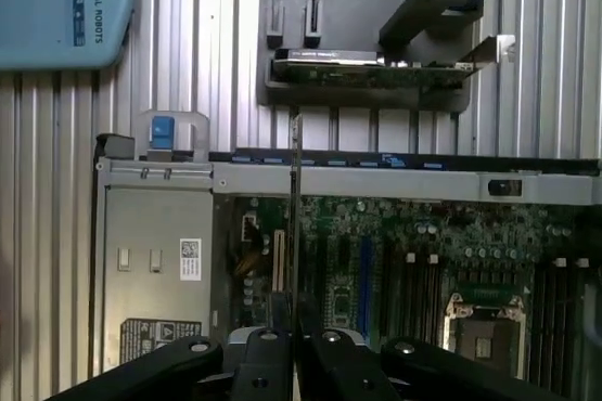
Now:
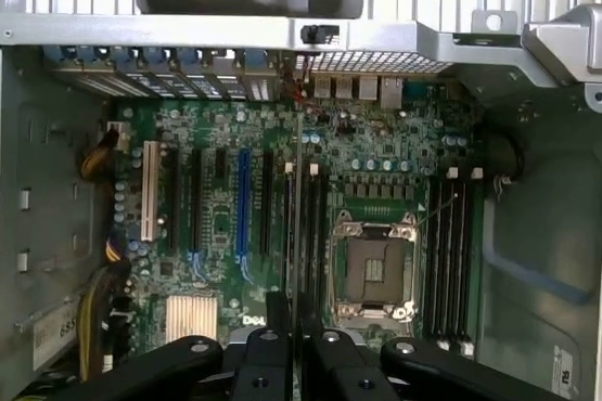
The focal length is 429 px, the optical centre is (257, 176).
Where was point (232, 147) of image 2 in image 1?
[352, 235]
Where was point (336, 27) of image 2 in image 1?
[519, 181]
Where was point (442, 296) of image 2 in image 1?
[546, 372]
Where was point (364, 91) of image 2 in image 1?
hidden
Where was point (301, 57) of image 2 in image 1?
hidden
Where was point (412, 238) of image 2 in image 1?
[519, 319]
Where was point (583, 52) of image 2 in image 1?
out of view
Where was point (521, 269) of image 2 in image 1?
out of view
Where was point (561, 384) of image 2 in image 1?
out of view
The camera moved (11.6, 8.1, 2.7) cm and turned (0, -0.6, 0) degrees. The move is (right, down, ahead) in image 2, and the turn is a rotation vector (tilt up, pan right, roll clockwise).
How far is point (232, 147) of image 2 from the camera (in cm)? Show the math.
Same point in image 1: (352, 235)
Lens distortion: small
Corrected for the turn = (352, 235) rotated by (0, 0.6, 0) degrees = (357, 235)
Disparity in x = 357 - 232 = 125 px
Pixels from centre = 357 - 257 = 100 px
Depth = (focal length * move right - pixels from centre * move ahead) / disparity = (429 * 11.6 - 100 * 2.7) / 125 = (4976.4 - 270) / 125 = 4706.4 / 125 = 37.7 cm
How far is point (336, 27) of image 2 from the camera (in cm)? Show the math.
Same point in image 1: (519, 181)
Lens distortion: small
Corrected for the turn = (519, 181) rotated by (0, 0.6, 0) degrees = (525, 181)
Disparity in x = 525 - 336 = 189 px
Pixels from centre = 525 - 257 = 268 px
Depth = (focal length * move right - pixels from centre * move ahead) / disparity = (429 * 11.6 - 268 * 2.7) / 189 = (4976.4 - 723.6) / 189 = 4252.8 / 189 = 22.5 cm
